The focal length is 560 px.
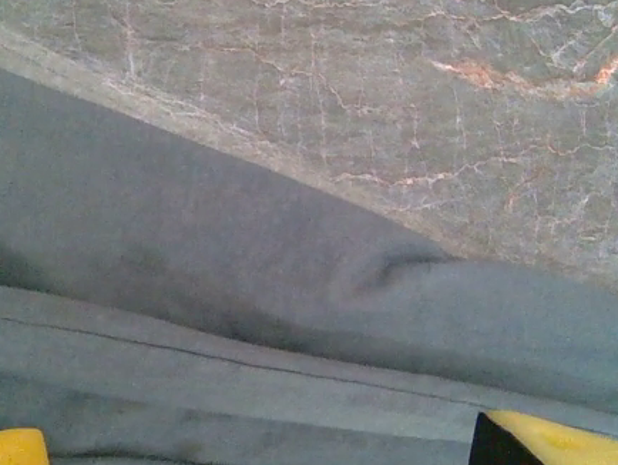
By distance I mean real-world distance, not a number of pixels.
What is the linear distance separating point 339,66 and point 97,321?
141 millimetres

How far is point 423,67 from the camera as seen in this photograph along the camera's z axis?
0.824 ft

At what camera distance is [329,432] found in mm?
239

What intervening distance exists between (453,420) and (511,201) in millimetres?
104

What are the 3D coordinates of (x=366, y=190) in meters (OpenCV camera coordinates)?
(0.024, -0.018, 0.242)

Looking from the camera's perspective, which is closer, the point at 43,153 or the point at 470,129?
the point at 43,153

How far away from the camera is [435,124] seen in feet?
0.833

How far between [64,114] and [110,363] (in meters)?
0.093

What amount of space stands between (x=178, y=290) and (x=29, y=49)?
103 millimetres

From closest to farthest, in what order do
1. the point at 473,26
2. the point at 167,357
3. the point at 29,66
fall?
the point at 29,66
the point at 167,357
the point at 473,26

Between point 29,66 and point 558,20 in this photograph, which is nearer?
point 29,66

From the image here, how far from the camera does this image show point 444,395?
0.260 m

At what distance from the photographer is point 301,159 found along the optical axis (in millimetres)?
231

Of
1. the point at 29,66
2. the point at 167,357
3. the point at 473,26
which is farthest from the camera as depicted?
the point at 473,26

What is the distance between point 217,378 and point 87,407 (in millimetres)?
50

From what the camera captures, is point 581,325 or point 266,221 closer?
point 266,221

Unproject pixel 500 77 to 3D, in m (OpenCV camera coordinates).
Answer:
(0.087, -0.071, 0.266)

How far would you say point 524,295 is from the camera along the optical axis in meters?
0.275

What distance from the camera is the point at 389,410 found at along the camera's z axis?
0.817ft

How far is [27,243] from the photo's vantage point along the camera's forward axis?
192mm

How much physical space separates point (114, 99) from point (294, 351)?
0.122 m

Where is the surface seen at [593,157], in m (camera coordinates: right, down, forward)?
(0.138, -0.037, 0.288)

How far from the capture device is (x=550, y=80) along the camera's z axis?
27.7 cm
